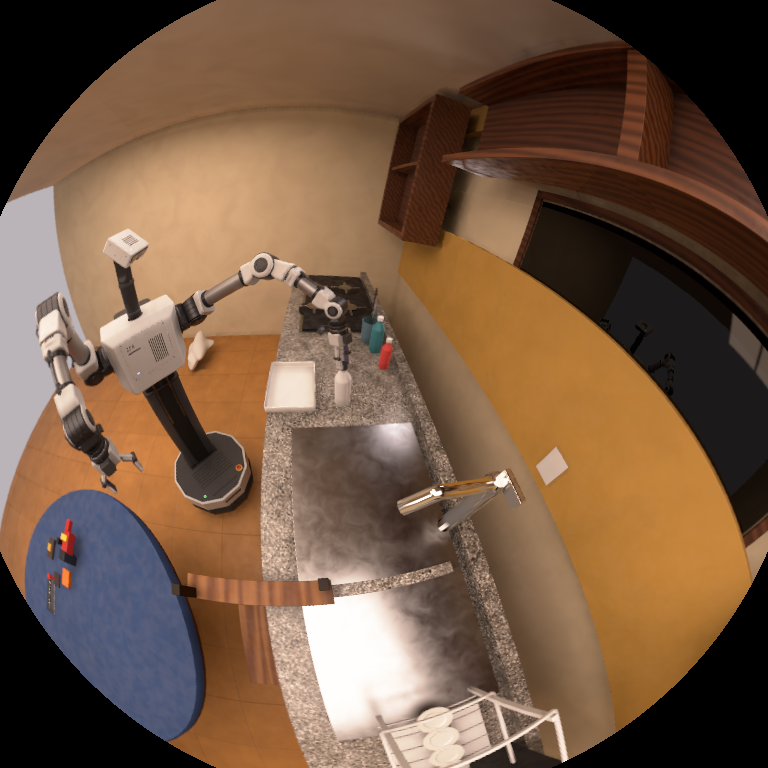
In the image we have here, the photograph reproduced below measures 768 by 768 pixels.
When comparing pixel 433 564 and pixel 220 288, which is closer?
pixel 433 564

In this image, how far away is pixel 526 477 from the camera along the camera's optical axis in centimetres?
105.9

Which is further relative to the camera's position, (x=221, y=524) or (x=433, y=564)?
(x=221, y=524)

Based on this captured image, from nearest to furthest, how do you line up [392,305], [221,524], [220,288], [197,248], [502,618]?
[502,618] → [220,288] → [221,524] → [197,248] → [392,305]

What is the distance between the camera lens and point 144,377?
25.83 inches

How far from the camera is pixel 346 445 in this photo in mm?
928

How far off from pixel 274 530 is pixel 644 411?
46.60 inches

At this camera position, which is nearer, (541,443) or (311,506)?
(311,506)

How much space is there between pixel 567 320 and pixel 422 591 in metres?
1.036

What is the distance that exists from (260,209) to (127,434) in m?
2.525

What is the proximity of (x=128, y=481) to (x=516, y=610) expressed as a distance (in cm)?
289.5

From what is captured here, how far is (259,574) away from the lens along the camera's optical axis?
1.107 metres

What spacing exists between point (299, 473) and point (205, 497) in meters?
0.953

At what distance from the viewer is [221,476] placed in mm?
1297

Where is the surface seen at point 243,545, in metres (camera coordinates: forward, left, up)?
(1.215, 0.904, -1.039)

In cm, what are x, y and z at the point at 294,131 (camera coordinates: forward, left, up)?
(139.4, 83.2, 234.8)

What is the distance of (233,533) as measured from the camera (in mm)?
1252

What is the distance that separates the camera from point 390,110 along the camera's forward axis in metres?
1.295

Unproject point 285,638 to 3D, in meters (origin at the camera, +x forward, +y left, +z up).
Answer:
(0.400, 0.270, -0.699)

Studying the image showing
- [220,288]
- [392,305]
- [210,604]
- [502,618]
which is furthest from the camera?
[392,305]

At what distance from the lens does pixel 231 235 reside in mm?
1964

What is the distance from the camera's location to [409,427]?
1050 mm

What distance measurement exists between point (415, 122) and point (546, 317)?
2045 millimetres
